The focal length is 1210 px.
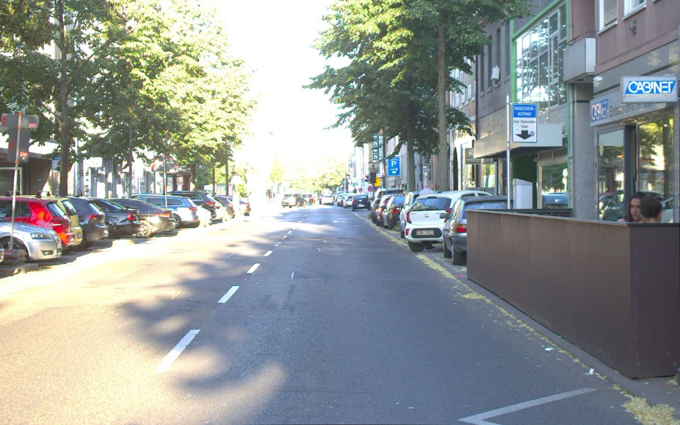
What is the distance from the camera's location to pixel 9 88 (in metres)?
36.5

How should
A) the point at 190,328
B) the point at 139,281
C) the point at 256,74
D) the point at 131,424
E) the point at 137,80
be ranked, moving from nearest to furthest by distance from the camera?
the point at 131,424, the point at 190,328, the point at 139,281, the point at 137,80, the point at 256,74

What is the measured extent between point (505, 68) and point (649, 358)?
37.8 m

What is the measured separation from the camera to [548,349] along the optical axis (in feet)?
39.4

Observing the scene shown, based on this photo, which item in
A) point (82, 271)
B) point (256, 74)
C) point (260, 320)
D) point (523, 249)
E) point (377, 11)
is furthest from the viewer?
point (256, 74)

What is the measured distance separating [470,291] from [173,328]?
22.1ft

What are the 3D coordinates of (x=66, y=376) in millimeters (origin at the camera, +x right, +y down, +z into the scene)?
(-2167, 1338, 9703)

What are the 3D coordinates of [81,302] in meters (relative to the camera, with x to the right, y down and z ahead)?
(-3.54, 1.29, 16.75)

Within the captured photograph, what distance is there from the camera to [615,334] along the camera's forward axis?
10578mm

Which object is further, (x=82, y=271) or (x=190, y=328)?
(x=82, y=271)

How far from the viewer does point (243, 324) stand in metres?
13.3

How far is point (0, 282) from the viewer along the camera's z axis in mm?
20739

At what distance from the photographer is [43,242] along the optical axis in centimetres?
2460

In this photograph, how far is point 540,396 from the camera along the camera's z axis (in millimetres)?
9111

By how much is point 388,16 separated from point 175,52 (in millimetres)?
6219

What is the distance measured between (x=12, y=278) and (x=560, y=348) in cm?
1243

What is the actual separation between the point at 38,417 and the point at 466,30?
1060 inches

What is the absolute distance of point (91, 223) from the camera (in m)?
30.7

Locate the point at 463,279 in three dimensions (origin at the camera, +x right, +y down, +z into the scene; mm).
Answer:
(2200, 1237, 21232)

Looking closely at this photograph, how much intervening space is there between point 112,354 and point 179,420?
10.8 ft

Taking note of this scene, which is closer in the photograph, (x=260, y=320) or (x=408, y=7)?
(x=260, y=320)

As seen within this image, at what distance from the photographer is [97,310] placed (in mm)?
15425

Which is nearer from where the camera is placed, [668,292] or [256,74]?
[668,292]
